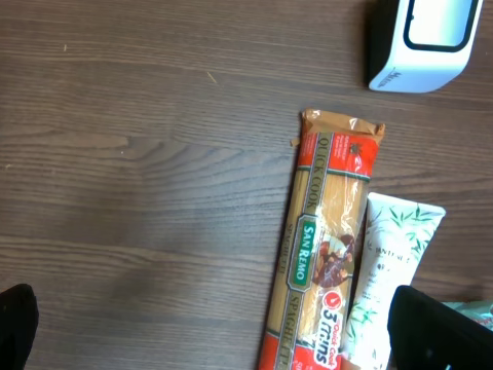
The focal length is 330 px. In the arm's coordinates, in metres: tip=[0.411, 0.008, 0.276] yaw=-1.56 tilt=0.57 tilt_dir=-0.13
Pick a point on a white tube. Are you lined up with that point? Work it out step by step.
White tube: at (403, 220)
Spot straight below the gripper: (185, 242)
Error right in the picture ≈ 0.234 m
Error up in the picture ≈ 0.025 m
Picture right, in the arm's axes = (cos(yaw), sin(yaw)) = (cos(-1.56), sin(-1.56)) = (0.011, -1.000)
Picture up, in the arm's axes = (-sin(yaw), cos(yaw)) = (1.000, 0.011)
Move = error right × picture right + error up × picture up = 0.234 × (0.011, -1.000) + 0.025 × (1.000, 0.011) = (0.028, -0.234) m
New position = tip + move = (0.411, 0.008) + (0.028, -0.234) = (0.439, -0.226) m
Length of the move = √(0.028² + (-0.234)²) = 0.236 m
Lined up (within 0.02 m)? 0.236 ≥ 0.02, so no
